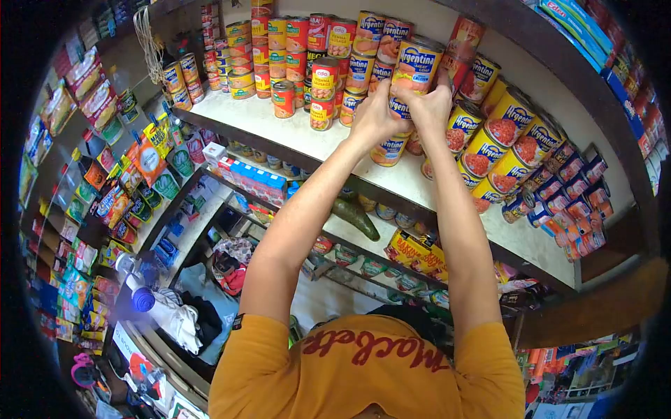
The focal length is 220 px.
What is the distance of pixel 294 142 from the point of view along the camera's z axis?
16.36 inches

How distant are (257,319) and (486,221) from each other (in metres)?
0.49

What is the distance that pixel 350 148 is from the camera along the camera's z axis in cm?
30.0

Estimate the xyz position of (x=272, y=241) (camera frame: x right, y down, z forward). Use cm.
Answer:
(-10.0, 4.4, 27.1)

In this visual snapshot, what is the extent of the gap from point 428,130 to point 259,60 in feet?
1.51

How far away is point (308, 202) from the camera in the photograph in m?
0.29

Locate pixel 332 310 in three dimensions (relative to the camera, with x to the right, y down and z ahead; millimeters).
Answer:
(-94, 633, 1212)

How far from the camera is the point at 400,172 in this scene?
1.506 ft

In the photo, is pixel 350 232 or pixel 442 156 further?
pixel 350 232

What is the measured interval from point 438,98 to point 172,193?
87.4 centimetres

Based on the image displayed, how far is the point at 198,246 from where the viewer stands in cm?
92.5

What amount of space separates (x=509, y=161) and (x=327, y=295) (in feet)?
4.04

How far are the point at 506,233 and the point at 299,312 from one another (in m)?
1.21

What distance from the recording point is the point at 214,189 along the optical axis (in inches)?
39.39

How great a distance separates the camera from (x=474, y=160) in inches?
13.56

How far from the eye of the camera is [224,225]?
1.18 metres

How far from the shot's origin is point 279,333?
201 millimetres

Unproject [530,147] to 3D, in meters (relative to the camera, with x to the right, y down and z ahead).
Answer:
(0.311, -0.104, 0.254)

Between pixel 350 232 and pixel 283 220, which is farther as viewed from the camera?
pixel 350 232

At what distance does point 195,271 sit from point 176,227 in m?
0.25
